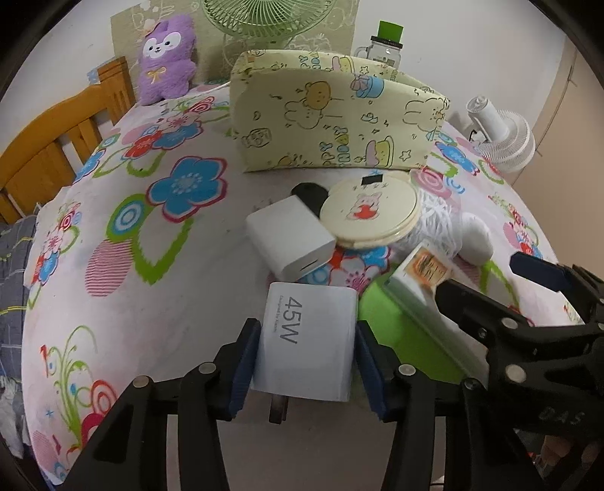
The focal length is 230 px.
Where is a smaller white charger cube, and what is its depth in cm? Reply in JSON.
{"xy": [288, 236], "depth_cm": 13.7}
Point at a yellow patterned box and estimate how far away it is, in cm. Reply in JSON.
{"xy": [302, 108], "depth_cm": 14.8}
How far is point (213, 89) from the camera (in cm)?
34.9
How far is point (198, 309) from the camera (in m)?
0.134
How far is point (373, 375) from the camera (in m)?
0.079
